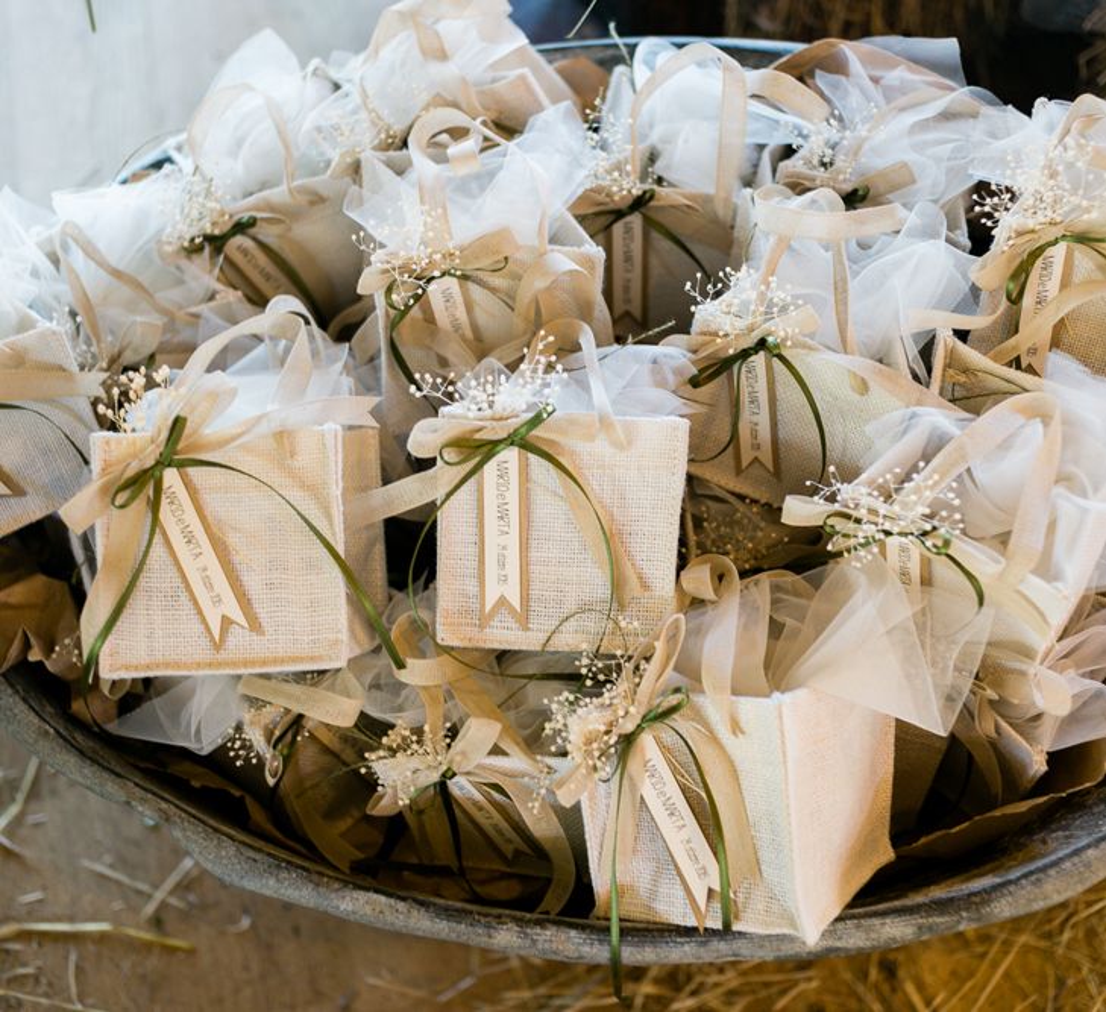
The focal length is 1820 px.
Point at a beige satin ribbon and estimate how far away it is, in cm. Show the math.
Position in the image: (199, 443)
Endpoints: (81, 616), (305, 343)
Span in the image = √((305 - 81)² + (616 - 343)²) = 353 px
Real span ≈ 13.9 cm
Depth = focal length · real span / span in the image = 1820 · 13.9 / 353 = 71.7 cm
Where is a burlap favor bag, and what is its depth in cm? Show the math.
Position in the image: (231, 524)
Endpoints: (170, 672), (301, 320)
Span in the image = √((301 - 170)² + (672 - 320)²) = 376 px
Real span ≈ 14.9 cm
Depth = focal length · real span / span in the image = 1820 · 14.9 / 376 = 72.1 cm
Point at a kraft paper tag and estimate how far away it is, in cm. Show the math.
Position in the image: (678, 830)
Endpoints: (644, 738), (706, 923)
Span in the image = √((706 - 644)² + (923 - 738)²) = 195 px
Real span ≈ 7.7 cm
Depth = focal length · real span / span in the image = 1820 · 7.7 / 195 = 71.9 cm
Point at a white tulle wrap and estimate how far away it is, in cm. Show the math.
Position in the image: (829, 636)
Endpoints: (689, 621), (977, 657)
Span in the image = √((977 - 689)² + (657 - 621)²) = 290 px
Real span ≈ 11.3 cm
Depth = focal length · real span / span in the image = 1820 · 11.3 / 290 = 70.9 cm
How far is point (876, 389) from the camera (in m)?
0.734
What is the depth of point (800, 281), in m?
0.773
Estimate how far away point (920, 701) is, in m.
0.693
